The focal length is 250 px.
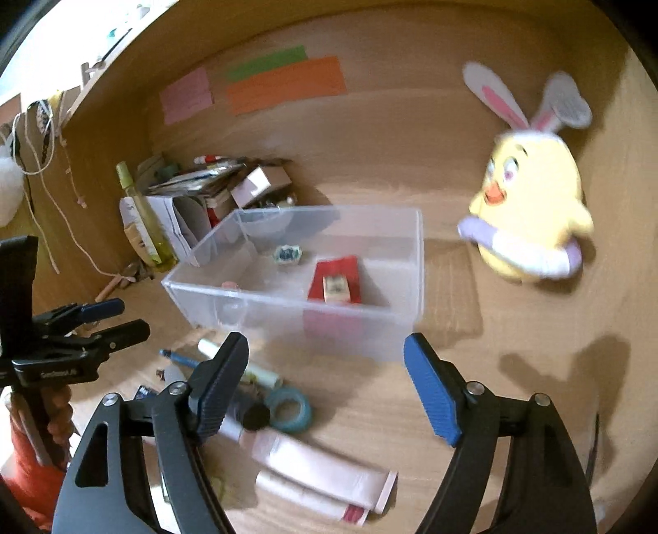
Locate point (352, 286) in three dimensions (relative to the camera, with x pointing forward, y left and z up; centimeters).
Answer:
(26.9, -3.1, -1.4)

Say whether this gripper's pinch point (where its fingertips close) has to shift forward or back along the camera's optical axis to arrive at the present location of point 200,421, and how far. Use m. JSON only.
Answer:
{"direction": "back", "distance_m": 0.070}

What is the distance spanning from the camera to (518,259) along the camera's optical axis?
18.6 cm

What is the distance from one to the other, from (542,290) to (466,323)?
0.419 ft

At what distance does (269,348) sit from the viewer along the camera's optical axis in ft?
0.82

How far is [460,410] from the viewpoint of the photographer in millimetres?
61

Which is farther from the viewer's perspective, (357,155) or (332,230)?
(357,155)

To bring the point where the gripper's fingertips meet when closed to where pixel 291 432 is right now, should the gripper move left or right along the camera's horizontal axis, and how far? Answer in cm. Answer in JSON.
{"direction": "left", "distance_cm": 2.7}

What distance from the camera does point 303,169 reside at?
399 millimetres

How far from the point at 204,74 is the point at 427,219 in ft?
1.56

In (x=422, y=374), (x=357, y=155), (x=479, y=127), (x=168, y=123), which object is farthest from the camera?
(x=168, y=123)

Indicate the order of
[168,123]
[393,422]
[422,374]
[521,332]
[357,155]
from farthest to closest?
[168,123] → [357,155] → [521,332] → [393,422] → [422,374]

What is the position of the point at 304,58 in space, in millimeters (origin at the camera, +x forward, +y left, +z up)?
(271, 28, 314)

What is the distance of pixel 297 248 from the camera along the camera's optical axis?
1.161 ft

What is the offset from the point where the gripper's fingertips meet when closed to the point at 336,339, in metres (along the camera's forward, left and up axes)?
(0.079, -0.010, -0.018)

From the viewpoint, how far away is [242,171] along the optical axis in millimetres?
355

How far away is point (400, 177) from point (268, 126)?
0.23m

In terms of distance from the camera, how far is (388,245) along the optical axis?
12.33 inches

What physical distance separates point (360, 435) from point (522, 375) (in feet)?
0.51

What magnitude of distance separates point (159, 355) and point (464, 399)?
323 mm

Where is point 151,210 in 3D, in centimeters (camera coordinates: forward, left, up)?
(35.5, 29.7, 10.9)

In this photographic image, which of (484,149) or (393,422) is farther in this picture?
(484,149)

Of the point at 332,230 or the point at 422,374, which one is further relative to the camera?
the point at 332,230

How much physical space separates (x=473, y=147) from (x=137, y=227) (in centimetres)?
55.3

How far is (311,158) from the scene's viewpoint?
0.38 meters

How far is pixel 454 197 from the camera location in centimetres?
34.3

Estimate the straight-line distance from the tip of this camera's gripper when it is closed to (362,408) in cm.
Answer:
9.9
